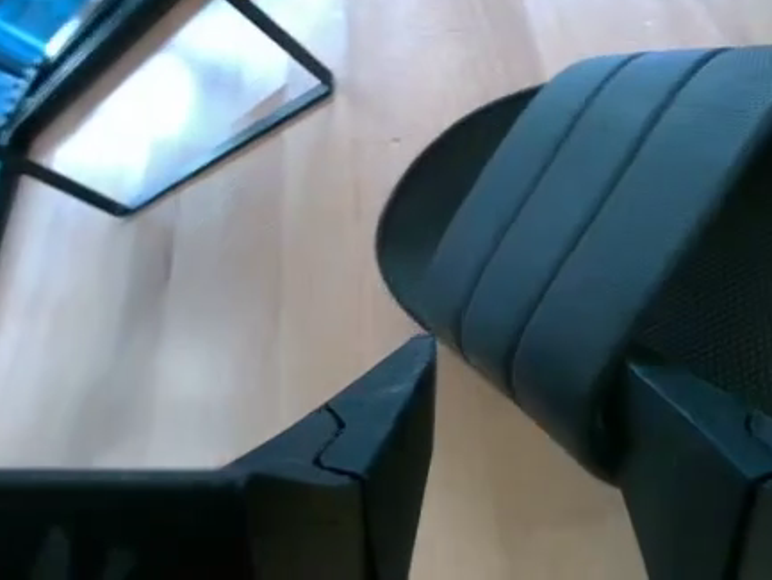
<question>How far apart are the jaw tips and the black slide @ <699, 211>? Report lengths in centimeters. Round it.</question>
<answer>4 centimeters</answer>
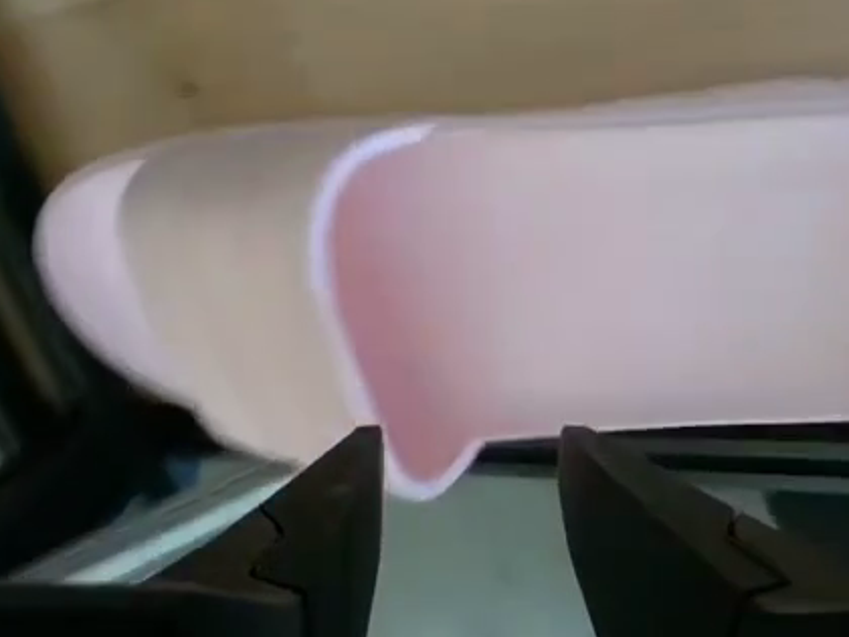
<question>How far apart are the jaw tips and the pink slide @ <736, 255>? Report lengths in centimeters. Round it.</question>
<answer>11 centimeters</answer>
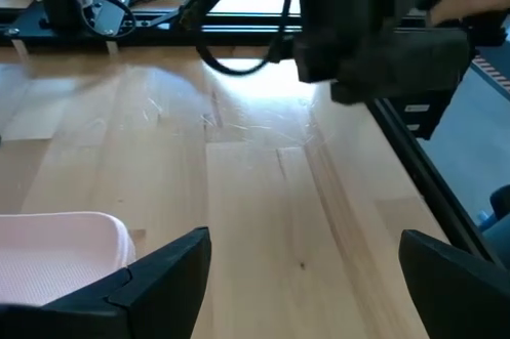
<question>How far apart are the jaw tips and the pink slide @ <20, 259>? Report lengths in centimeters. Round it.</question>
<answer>22 centimeters</answer>
